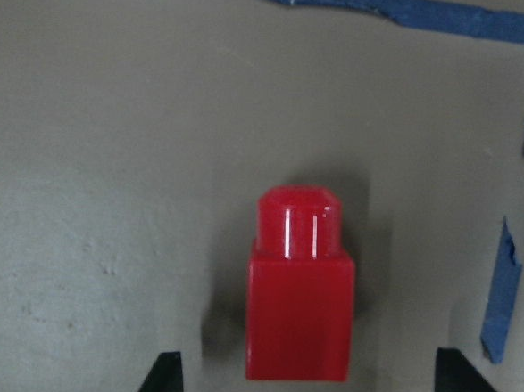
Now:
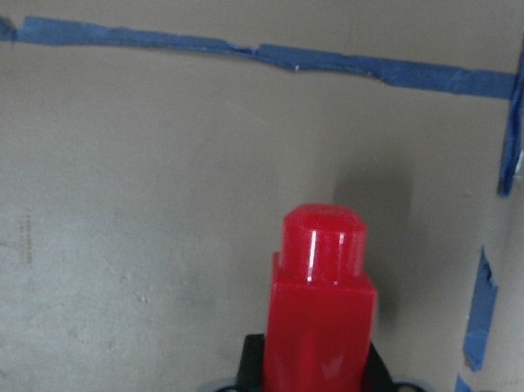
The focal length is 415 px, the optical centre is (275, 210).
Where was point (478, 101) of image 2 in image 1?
[502, 46]
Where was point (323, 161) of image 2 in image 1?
[321, 113]
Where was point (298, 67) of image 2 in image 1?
[294, 1]
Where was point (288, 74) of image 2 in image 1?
[282, 9]
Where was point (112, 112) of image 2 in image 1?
[77, 49]
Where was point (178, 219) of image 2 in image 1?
[151, 177]
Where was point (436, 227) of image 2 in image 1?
[450, 193]
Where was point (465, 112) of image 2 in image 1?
[486, 59]
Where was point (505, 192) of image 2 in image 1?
out of view
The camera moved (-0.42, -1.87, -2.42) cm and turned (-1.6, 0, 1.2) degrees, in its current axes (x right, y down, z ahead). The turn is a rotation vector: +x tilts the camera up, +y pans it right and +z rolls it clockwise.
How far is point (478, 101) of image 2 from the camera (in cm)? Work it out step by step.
Match in image 1: (502, 46)
Lens distortion: small
Corrected for the turn = (502, 46) rotated by (1.6, 0, -1.2) degrees = (501, 28)
Shift in y = 28 - 101 = -73 px
Pixels from centre = 28 - 210 = -182 px
Depth = (focal length * move down - pixels from centre * move ahead) / shift = (415 * (-1.87) - (-182) * (-2.42)) / (-73) = (-776.05 - 440.44) / (-73) = -1216.49 / (-73) = 16.7 cm
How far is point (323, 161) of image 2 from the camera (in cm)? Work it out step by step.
Match in image 1: (321, 113)
Lens distortion: small
Corrected for the turn = (321, 113) rotated by (1.6, 0, -1.2) degrees = (319, 100)
Shift in y = 100 - 161 = -61 px
Pixels from centre = 100 - 210 = -110 px
Depth = (focal length * move down - pixels from centre * move ahead) / shift = (415 * (-1.87) - (-110) * (-2.42)) / (-61) = (-776.05 - 266.2) / (-61) = -1042.25 / (-61) = 17.1 cm
